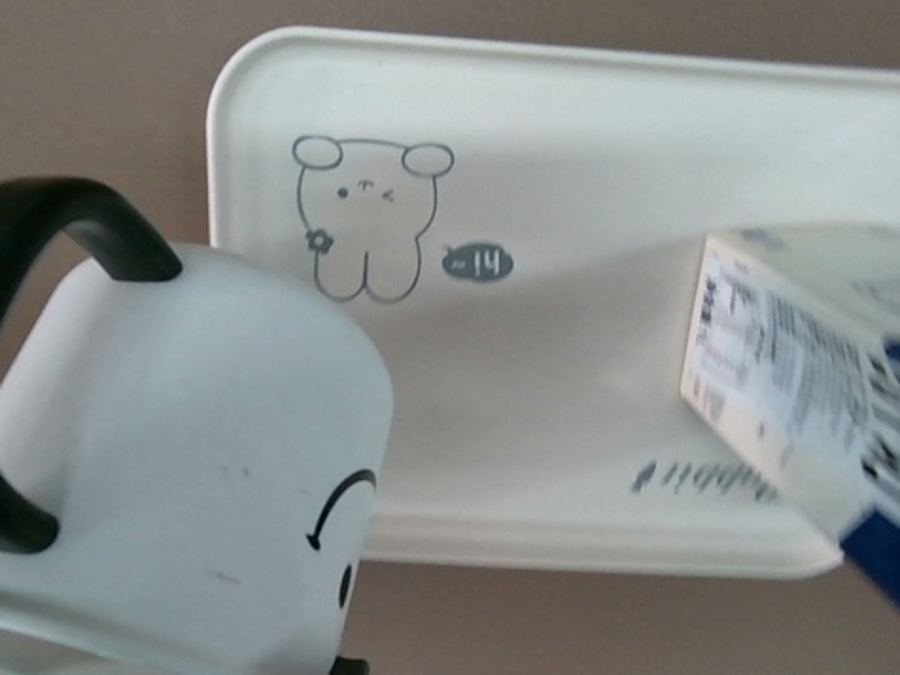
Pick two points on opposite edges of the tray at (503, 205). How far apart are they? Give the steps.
Real size ≈ 22.3 cm
Opposite edges: (557, 568), (595, 52)
Size in the image = sqrt((595 - 557)^2 + (568 - 52)^2) = 517 px
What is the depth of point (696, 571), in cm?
35.0
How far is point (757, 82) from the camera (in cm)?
25.8
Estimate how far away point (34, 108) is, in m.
0.263
